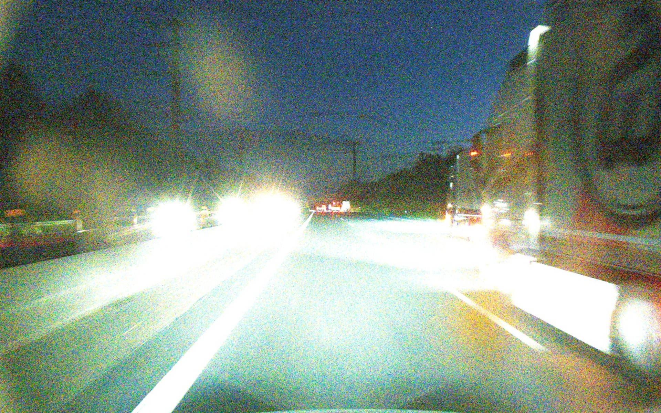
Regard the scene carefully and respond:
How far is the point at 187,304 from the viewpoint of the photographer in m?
8.40

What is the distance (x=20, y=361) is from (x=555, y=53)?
6809 millimetres

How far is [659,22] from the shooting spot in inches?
183

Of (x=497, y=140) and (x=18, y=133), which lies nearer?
(x=497, y=140)

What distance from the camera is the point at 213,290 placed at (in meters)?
9.81

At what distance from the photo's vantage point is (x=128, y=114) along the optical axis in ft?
246

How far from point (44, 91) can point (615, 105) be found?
197 feet

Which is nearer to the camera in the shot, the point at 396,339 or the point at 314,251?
the point at 396,339

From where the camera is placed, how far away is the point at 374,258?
16093 millimetres

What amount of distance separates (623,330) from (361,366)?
2.47 m

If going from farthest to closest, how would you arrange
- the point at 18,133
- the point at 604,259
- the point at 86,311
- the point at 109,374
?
the point at 18,133 → the point at 86,311 → the point at 604,259 → the point at 109,374

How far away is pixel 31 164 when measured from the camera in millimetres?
51305

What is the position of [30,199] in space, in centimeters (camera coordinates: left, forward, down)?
(2778, 5056, -31)

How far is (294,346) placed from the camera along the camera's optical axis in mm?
5924

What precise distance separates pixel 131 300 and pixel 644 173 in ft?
24.1

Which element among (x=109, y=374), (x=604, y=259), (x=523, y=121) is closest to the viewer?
(x=109, y=374)

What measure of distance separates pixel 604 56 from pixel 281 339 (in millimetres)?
4425

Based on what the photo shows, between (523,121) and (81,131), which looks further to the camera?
(81,131)

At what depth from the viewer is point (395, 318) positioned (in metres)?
7.48

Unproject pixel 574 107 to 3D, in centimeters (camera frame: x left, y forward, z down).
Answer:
(-279, 650, -106)

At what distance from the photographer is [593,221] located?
5806mm

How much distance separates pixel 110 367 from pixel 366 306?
4202 mm

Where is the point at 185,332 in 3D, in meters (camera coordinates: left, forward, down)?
(1.77, 6.52, 1.45)
